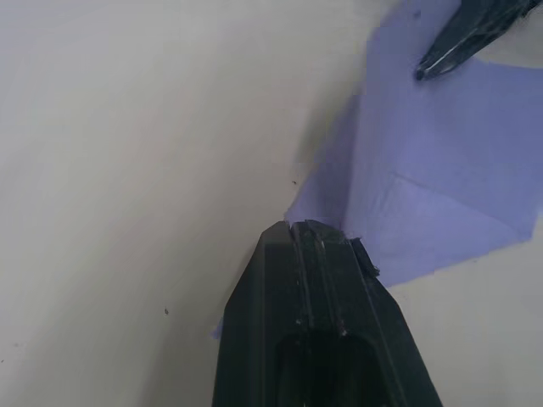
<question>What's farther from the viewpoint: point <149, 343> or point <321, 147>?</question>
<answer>point <321, 147></answer>
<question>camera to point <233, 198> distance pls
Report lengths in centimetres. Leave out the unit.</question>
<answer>10.8</answer>
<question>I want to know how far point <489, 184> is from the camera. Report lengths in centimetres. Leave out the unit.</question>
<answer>10.9</answer>
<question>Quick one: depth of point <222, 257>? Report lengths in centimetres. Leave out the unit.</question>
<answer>9.9</answer>
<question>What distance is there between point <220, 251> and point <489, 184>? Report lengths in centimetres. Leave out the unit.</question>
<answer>9.0</answer>
